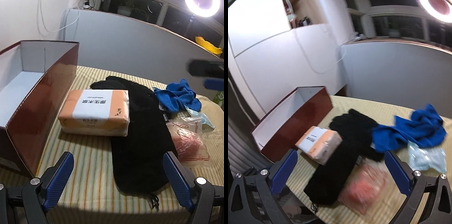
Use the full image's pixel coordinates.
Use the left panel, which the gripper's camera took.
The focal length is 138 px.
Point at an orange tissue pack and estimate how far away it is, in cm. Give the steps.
Location: (97, 112)
Edges: (60, 112), (129, 113)
Apparent span = sqrt((129 - 60)**2 + (113 - 112)**2) = 69 px
True span ~ 10.4 cm
Depth = focal length * true span / apparent span = 138 * 10.4 / 69 = 20.8 cm
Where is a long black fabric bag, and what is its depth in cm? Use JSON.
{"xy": [139, 133], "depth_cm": 21.8}
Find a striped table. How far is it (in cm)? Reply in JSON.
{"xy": [85, 164], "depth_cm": 18.3}
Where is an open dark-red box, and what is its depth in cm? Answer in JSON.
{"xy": [9, 101], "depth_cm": 23.2}
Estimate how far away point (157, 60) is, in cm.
72.4
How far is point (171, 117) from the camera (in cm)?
31.9
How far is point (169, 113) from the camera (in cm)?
29.1
